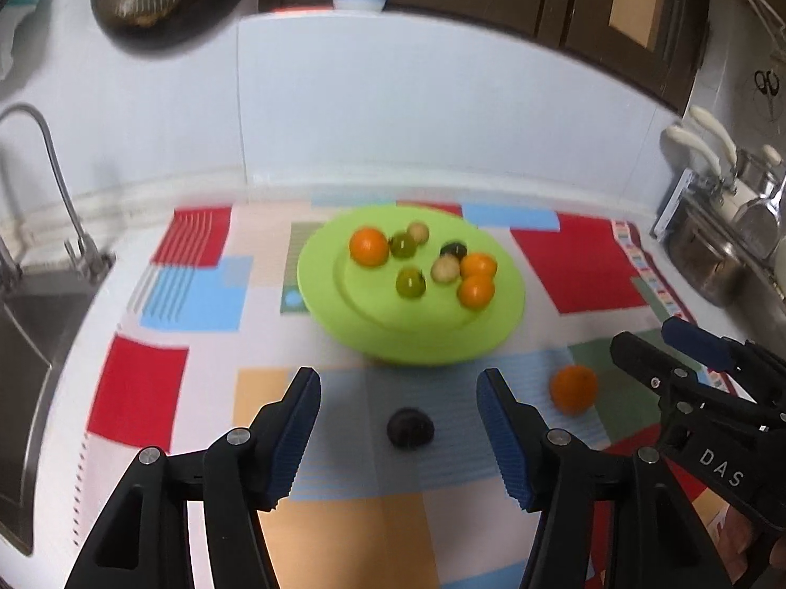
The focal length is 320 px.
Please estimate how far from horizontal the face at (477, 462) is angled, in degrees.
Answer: 0
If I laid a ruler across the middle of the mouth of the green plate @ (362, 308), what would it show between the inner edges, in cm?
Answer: 19.6
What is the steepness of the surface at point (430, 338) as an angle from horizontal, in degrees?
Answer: 18
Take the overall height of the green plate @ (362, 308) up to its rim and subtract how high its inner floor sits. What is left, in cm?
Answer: 1.5
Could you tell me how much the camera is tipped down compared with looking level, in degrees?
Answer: 46
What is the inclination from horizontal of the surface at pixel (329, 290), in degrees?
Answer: 19
